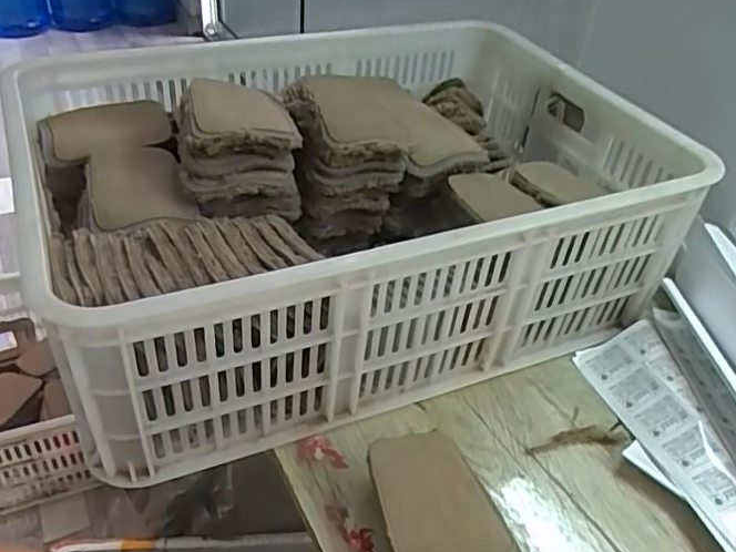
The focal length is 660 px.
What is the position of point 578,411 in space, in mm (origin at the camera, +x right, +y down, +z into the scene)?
(204, 133, 645)

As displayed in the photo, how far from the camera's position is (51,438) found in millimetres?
1039

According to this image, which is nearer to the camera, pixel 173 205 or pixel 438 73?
pixel 173 205

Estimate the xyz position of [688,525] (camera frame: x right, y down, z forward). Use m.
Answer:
(0.265, 0.207, 0.548)

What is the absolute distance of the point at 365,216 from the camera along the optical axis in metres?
0.690

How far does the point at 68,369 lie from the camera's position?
1.457ft

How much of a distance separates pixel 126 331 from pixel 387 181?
330 mm

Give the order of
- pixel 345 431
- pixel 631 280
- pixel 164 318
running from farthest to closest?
pixel 631 280
pixel 345 431
pixel 164 318

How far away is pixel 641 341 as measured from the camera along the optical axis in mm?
686

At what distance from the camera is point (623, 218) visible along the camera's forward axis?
0.594 meters

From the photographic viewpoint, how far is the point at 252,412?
571 mm

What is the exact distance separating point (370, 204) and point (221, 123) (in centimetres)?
17.7

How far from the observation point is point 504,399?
648mm

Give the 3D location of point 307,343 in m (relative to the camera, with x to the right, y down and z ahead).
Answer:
(-0.048, 0.053, 0.510)

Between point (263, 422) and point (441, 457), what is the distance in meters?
0.158

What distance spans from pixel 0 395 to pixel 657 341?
1.156 metres

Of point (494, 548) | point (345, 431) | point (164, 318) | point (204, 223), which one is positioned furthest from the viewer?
point (345, 431)

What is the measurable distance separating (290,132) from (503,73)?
1.389 ft

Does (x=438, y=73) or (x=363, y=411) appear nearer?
(x=363, y=411)

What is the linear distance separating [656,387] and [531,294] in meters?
0.159

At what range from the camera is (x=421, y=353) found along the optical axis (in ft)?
1.929

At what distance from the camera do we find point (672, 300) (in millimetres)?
750

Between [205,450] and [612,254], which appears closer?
[205,450]
